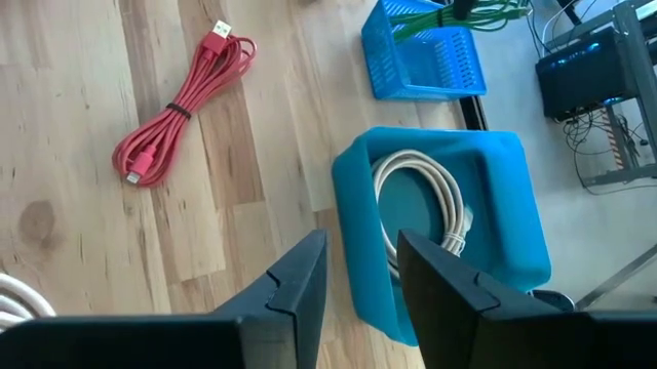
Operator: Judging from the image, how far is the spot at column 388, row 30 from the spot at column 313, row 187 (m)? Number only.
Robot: 0.190
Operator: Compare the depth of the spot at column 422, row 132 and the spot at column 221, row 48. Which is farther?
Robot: spot at column 422, row 132
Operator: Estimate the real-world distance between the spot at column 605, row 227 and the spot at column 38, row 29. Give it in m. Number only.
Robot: 3.258
